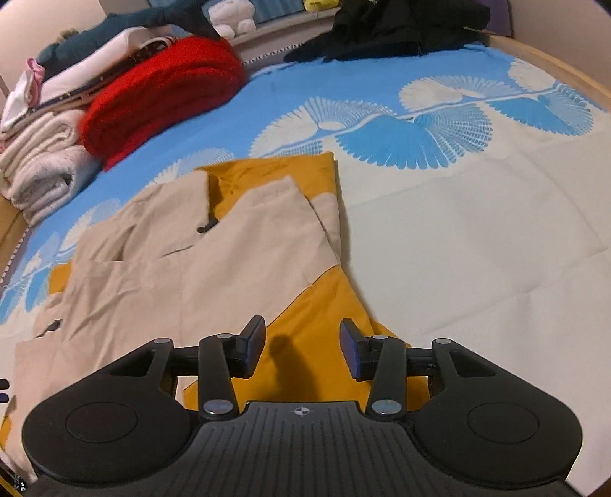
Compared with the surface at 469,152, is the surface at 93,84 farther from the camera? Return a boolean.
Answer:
True
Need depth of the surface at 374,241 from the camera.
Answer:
About 26.8 centimeters
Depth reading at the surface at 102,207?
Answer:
About 59.7 centimeters
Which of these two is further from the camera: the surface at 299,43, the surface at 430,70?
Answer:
The surface at 299,43
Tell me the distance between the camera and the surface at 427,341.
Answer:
About 19.3 centimeters
